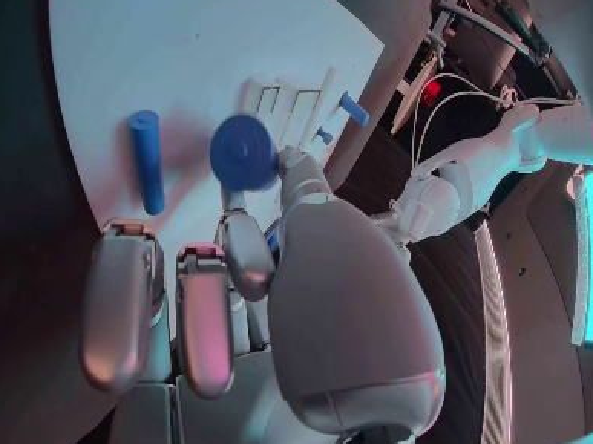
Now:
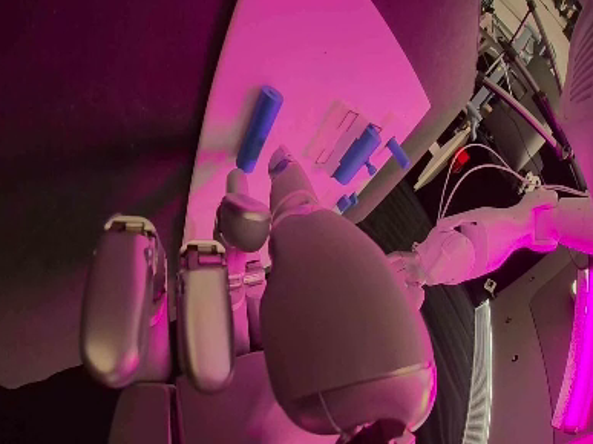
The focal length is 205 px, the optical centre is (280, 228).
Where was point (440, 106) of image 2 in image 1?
[397, 44]
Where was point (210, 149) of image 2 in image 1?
[107, 207]
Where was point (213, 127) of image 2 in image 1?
[97, 187]
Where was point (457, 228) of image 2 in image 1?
[435, 173]
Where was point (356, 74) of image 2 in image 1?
[262, 40]
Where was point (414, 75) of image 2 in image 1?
[350, 16]
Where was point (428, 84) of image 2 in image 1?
[374, 22]
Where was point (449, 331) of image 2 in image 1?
[452, 264]
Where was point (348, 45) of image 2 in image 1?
[233, 9]
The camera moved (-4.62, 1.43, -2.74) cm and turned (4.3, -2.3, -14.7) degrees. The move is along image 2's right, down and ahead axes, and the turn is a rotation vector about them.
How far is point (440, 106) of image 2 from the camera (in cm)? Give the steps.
In image 1: (397, 44)
Lens distortion: too large to triangulate
Depth ≈ 34.3 cm
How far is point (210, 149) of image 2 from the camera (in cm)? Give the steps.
In image 1: (107, 207)
Lens distortion: too large to triangulate
Depth ≈ 12.7 cm
